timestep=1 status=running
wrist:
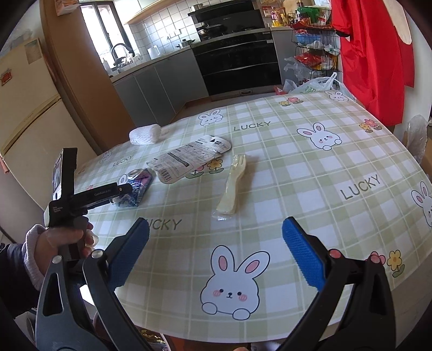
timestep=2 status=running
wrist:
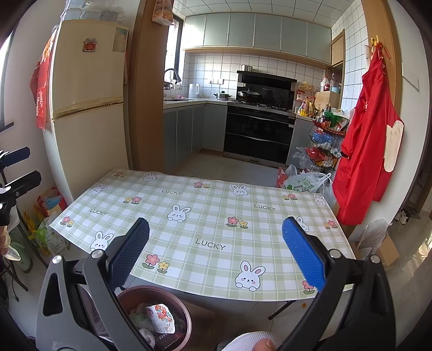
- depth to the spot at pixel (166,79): 2018 millimeters
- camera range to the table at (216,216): 619 millimeters
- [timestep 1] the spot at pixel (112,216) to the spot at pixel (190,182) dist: 199 millimeters
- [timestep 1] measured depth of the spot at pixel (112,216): 311 millimeters
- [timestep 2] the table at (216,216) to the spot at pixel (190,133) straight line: 1548 millimeters
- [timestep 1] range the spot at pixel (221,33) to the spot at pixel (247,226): 2165 millimeters
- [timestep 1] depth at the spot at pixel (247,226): 218 millimeters
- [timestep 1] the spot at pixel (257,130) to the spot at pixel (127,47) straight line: 2286 millimeters
